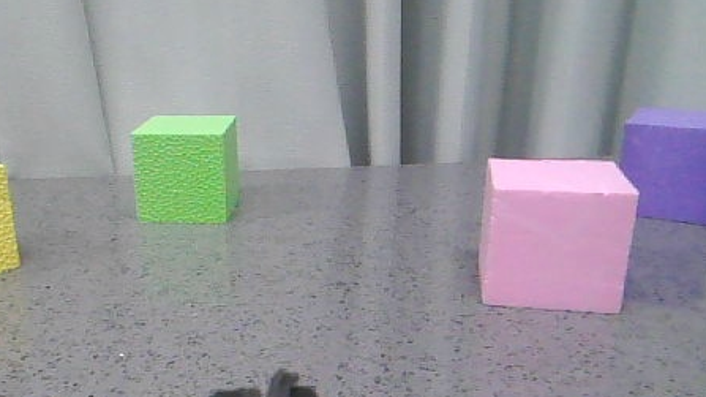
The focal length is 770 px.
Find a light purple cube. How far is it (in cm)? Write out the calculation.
Location: (676, 151)
Endpoints: (667, 218), (683, 111)
Size in the image = sqrt((683 - 667)^2 + (218 - 111)^2) = 108 px
Physical size ≈ 6.8 cm
Distance = focal length * physical size / size in the image = 770 * 6.8 / 108 = 48.5 cm
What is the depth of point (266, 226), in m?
0.500
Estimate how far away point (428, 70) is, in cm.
65.5
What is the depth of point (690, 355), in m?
0.329
